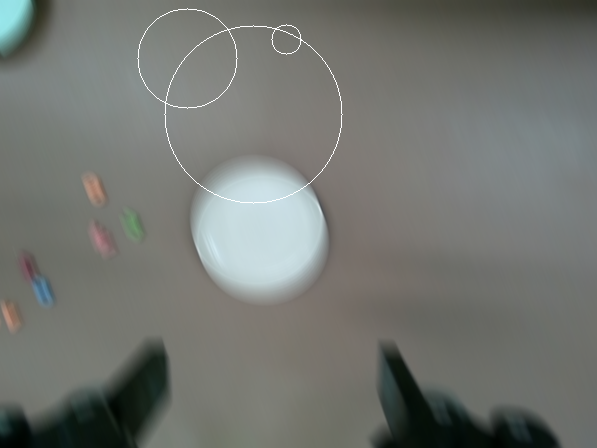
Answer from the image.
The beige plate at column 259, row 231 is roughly 200 mm across.
